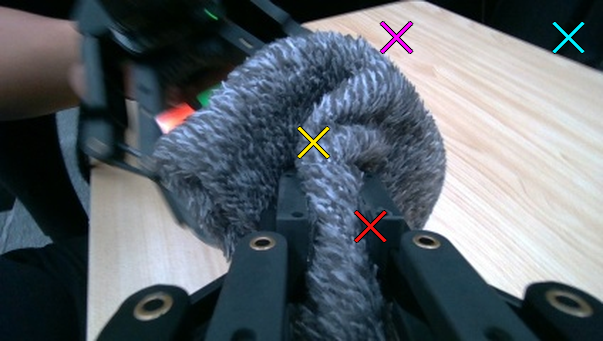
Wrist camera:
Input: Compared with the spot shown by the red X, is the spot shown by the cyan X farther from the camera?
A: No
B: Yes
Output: B
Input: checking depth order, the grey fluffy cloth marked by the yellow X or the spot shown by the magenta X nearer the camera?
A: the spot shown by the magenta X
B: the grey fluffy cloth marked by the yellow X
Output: B
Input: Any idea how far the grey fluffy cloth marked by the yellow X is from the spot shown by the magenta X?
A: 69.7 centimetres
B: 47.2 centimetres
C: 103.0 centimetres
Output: B
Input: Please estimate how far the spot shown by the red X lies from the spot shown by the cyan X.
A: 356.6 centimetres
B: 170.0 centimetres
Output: B
